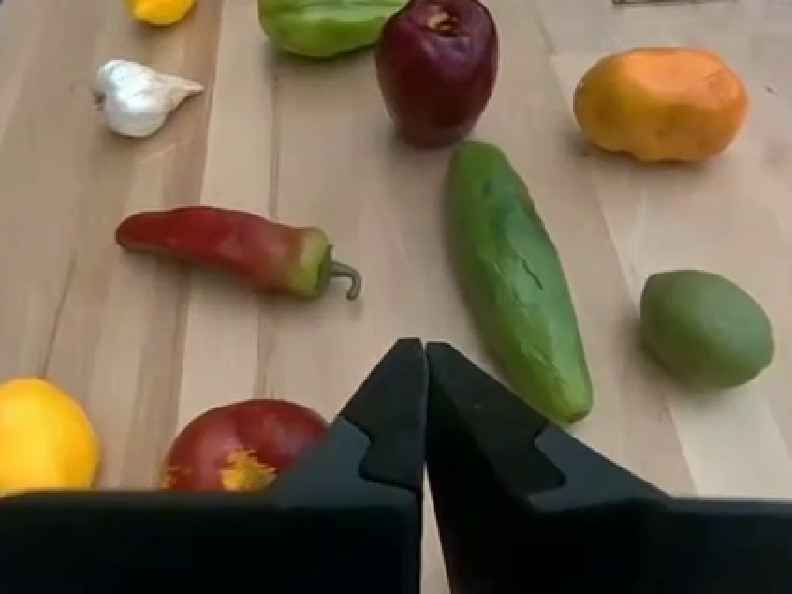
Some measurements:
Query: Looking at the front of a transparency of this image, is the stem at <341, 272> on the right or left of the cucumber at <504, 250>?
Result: Left
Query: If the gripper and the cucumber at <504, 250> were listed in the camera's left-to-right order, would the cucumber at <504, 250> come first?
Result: No
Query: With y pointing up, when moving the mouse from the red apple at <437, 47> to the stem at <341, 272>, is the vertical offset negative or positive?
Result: Negative
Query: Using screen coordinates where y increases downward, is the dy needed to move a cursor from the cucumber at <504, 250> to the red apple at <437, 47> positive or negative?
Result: Negative
